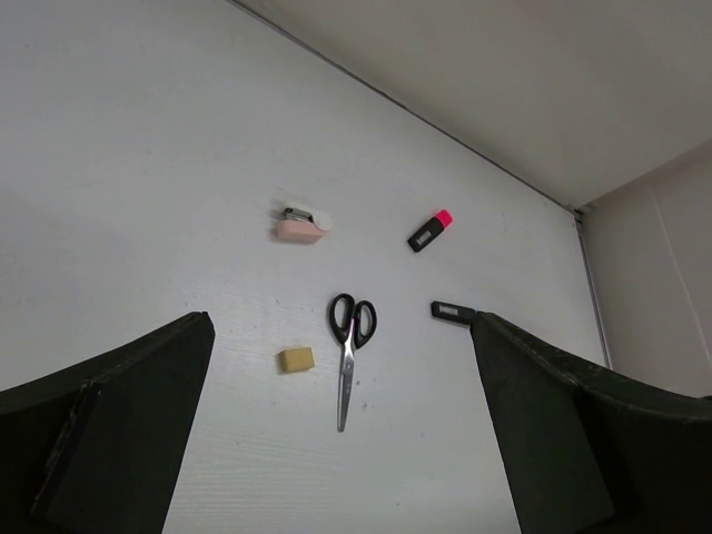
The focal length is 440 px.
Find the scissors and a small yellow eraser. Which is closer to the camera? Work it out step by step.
Scissors: at (347, 330), depth ≈ 51.0 cm
Small yellow eraser: at (295, 361), depth ≈ 45.1 cm
Depths: 45.1 < 51.0
Closer to the camera: small yellow eraser
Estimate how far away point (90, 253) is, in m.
0.39
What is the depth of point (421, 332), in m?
0.58
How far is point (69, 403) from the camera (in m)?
0.08
